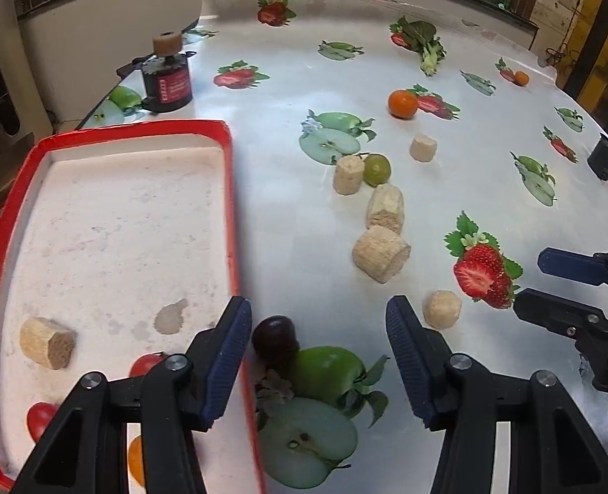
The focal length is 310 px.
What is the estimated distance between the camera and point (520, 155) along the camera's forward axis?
324 mm

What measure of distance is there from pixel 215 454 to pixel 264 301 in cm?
10.5

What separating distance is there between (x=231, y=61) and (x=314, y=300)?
1.243 feet

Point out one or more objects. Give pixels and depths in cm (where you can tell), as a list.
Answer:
- dark plum (274,338): 16.5 cm
- cork lid (168,44): 24.7 cm
- red-rimmed white tray (229,176): 21.8 cm
- black cup (604,157)
- leafy vegetable (425,42): 44.4 cm
- small orange (520,77): 47.2 cm

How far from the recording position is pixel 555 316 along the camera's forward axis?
4.49 inches

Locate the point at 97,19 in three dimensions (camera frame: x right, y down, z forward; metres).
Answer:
(-1.085, -1.120, 0.954)

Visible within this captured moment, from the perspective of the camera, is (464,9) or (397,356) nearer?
(397,356)

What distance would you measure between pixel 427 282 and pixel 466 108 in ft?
1.03

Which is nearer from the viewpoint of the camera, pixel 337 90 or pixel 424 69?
pixel 337 90

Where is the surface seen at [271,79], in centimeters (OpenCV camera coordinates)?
(-4.5, -22.0, 36.0)

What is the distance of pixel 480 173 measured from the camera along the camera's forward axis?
0.29m

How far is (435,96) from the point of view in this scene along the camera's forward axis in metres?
0.38

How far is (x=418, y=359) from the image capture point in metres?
0.08

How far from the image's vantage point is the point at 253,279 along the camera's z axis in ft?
0.68

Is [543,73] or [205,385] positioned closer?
[205,385]

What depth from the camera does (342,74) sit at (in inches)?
15.12

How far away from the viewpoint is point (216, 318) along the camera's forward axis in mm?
186

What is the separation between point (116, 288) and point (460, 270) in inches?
10.16
